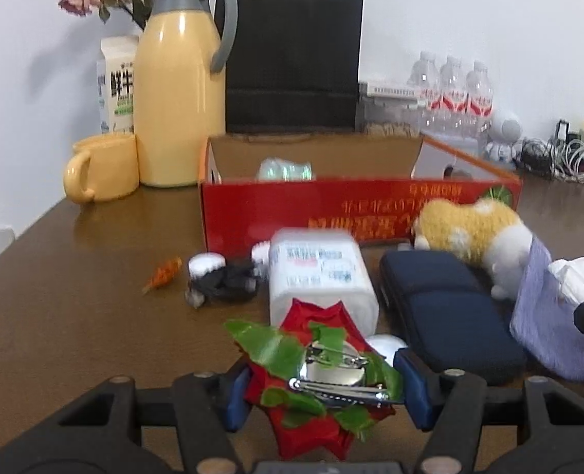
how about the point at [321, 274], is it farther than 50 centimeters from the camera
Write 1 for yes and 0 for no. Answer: 0
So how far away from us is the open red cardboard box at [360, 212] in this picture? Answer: Looking through the camera, the open red cardboard box at [360, 212] is about 33.6 centimeters away.
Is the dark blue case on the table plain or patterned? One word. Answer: Plain
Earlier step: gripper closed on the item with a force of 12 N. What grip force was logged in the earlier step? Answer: 12 N
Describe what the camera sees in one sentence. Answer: A gripper holds a red and green fabric flower with a metal clip over a brown table, with a red open box, a yellow jug and mug, a plush toy and other small items behind it.
